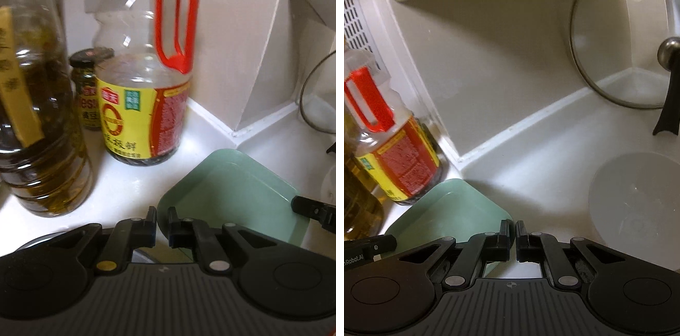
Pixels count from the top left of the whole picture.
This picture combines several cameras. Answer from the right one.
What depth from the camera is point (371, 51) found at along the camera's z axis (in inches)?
10.20

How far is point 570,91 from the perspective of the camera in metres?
0.297

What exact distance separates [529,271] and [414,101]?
0.372m

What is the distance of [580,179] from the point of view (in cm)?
24.5

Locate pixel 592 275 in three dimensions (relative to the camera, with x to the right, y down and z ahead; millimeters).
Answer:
(30, 39, 59)

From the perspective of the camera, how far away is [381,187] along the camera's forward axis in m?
0.255

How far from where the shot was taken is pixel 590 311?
40 millimetres

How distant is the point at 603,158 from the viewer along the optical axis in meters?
0.260

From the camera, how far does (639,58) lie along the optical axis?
1.133 ft

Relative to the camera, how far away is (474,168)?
0.805 ft

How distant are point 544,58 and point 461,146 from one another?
0.167 m

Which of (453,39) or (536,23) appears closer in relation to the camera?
(453,39)

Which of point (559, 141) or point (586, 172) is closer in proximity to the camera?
point (586, 172)

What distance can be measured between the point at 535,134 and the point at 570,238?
15.2 centimetres

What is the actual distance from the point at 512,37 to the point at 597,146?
19.9 cm

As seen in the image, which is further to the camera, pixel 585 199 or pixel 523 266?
pixel 585 199

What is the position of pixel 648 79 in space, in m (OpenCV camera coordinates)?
(0.334, -0.223, 0.351)

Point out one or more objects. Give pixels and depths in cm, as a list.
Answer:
- white bowl (648, 207): 18.4 cm
